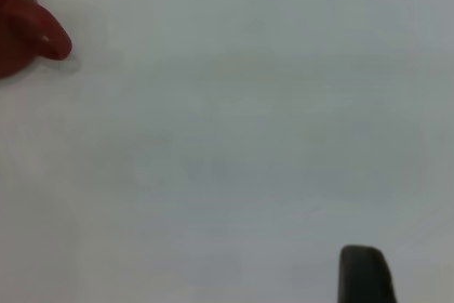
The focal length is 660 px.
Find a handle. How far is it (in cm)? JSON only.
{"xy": [35, 21], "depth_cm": 52.1}
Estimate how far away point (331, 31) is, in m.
0.585
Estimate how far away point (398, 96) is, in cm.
55.2
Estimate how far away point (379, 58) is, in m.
0.570
